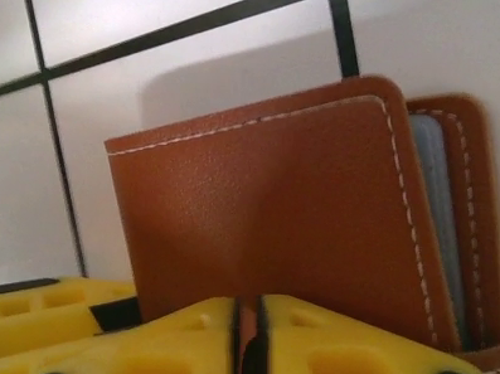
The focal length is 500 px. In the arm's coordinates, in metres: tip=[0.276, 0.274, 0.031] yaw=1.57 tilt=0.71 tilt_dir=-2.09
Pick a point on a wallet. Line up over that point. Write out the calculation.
Wallet: at (289, 195)
Going straight down, the gripper lands at: (264, 313)
Gap right in the image ≈ 0.007 m
Gap up in the image ≈ 0.024 m
Image right, in the arm's axes = (cos(yaw), sin(yaw)) = (cos(1.57), sin(1.57)) = (0.001, 1.000)
Image up, in the arm's axes = (-sin(yaw), cos(yaw)) = (-1.000, 0.001)
Move = gap right * image right + gap up * image up = 0.007 * (0.001, 1.000) + 0.024 * (-1.000, 0.001) = (-0.024, 0.007) m
New position = tip + move = (0.276, 0.274) + (-0.024, 0.007) = (0.252, 0.281) m
Distance to move = sqrt((-0.024)^2 + 0.007^2) = 0.025 m
Lined up already (within 0.02 m)? 0.025 >= 0.02, so no
